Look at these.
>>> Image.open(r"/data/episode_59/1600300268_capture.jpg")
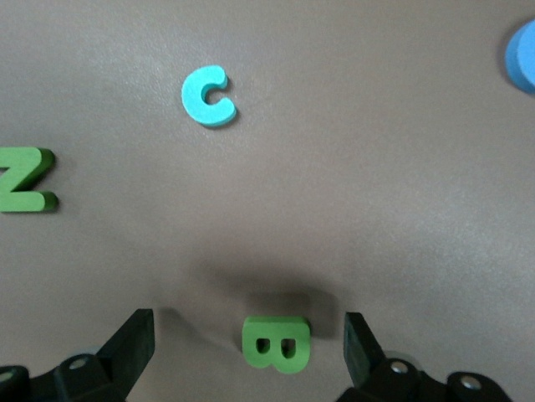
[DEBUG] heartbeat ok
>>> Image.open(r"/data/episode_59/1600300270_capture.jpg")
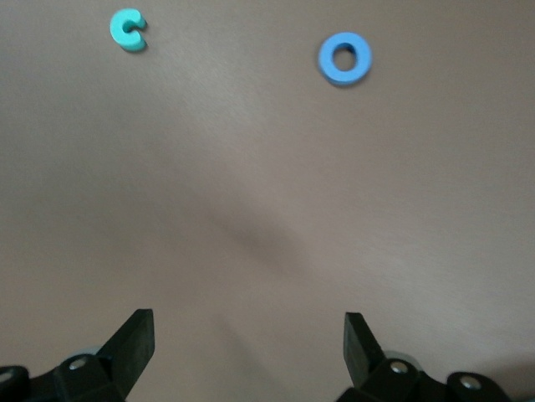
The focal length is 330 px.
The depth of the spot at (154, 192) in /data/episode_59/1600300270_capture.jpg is 226 mm.
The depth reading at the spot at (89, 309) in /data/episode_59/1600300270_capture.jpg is 230 mm.
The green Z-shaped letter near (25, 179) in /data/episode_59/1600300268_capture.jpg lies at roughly 148 mm from the camera.
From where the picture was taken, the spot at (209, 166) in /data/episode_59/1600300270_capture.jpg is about 224 mm away.
